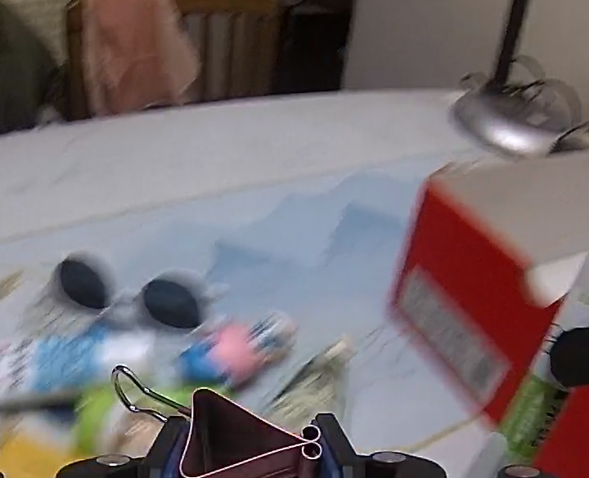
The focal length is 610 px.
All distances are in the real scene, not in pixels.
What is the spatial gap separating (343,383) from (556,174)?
0.25 metres

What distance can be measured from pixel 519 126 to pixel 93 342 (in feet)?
1.91

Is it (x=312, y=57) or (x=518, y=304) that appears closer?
(x=518, y=304)

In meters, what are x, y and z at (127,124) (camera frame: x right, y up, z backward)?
(-0.177, 0.124, -0.631)

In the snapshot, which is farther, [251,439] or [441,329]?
[441,329]

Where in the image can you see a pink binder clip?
(240,468)

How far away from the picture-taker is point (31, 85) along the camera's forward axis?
1.10m

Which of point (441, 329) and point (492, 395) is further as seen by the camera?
point (441, 329)

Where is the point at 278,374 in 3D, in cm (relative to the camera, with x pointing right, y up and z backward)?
(-1.0, -8.4, -37.4)

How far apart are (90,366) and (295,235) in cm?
22.6

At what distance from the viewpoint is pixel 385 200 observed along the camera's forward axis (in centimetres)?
57.0

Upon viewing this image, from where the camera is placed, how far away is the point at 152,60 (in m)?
1.17

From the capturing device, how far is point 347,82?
4.553 ft

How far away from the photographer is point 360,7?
128.2 cm

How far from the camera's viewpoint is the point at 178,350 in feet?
1.24

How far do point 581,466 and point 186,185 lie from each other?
0.40 m

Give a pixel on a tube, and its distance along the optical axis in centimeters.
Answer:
(36, 366), 32.0 centimeters

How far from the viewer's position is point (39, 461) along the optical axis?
0.858ft

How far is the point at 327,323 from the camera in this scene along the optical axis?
422 millimetres
